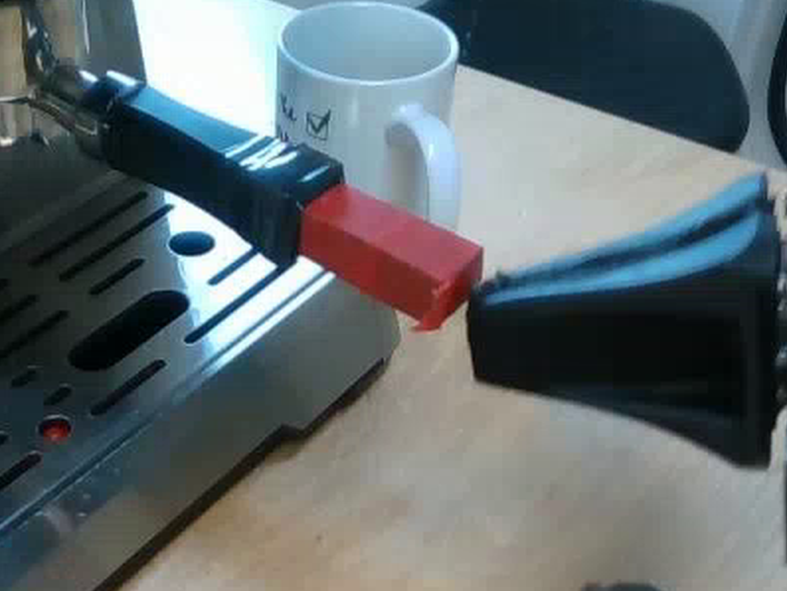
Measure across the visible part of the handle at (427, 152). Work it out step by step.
Physical span ≈ 5.0 cm
Edges: (405, 108), (458, 214)
Span in pixels = √((458 − 405)² + (214 − 108)²) = 119 px
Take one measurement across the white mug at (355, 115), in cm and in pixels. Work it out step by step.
Physical span ≈ 7.5 cm
Edges: (277, 115), (447, 115)
Span in pixels = 447 − 277 = 170 px
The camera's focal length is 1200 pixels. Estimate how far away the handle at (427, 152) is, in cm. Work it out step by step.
Depth = focal length × physical span ÷ span in pixels = 1200 × 5.0 ÷ 119 = 50.4 cm
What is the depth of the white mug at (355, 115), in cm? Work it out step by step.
Depth = focal length × physical span ÷ span in pixels = 1200 × 7.5 ÷ 170 = 52.9 cm
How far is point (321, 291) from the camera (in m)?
0.457
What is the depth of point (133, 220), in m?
0.490
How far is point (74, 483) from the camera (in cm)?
38.3
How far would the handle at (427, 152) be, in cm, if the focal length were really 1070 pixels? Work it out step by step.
Depth = focal length × physical span ÷ span in pixels = 1070 × 5.0 ÷ 119 = 45.0 cm
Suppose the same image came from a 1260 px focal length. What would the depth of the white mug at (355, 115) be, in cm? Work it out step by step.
Depth = focal length × physical span ÷ span in pixels = 1260 × 7.5 ÷ 170 = 55.6 cm
